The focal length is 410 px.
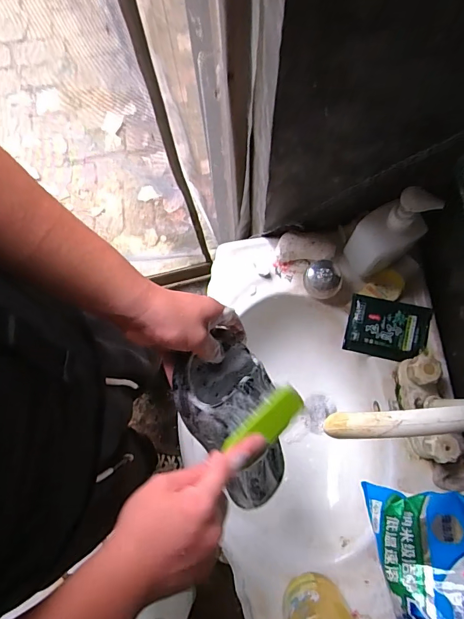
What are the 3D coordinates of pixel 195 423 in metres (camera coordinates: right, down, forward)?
(-0.043, 0.132, 0.471)

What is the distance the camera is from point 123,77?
1608mm

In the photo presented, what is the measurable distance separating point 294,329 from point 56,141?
1324 millimetres

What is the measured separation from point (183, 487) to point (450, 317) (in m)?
0.455

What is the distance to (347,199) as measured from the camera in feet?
1.840

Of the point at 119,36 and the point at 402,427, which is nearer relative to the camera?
the point at 402,427

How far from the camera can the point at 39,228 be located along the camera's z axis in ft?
1.142

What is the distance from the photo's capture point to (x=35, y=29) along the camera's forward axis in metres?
1.706

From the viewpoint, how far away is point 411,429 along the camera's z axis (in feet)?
1.161

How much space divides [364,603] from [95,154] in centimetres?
159.2

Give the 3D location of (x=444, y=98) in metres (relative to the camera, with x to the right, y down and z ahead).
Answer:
(0.205, -0.203, 0.390)

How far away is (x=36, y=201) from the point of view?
351mm

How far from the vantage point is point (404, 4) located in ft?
0.992

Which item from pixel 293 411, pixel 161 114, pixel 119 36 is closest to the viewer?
pixel 293 411

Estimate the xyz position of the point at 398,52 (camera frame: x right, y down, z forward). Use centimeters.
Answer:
(14.0, -21.6, 34.1)

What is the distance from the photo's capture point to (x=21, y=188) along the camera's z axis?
1.125 feet

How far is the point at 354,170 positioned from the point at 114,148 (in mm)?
1345

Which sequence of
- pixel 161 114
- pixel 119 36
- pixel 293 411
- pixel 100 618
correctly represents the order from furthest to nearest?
pixel 119 36 > pixel 161 114 > pixel 293 411 > pixel 100 618

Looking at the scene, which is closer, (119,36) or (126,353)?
(126,353)

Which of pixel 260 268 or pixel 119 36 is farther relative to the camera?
pixel 119 36

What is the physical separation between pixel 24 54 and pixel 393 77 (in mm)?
1846

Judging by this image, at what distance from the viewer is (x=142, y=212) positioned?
4.980 feet

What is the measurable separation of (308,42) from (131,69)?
153.1 cm
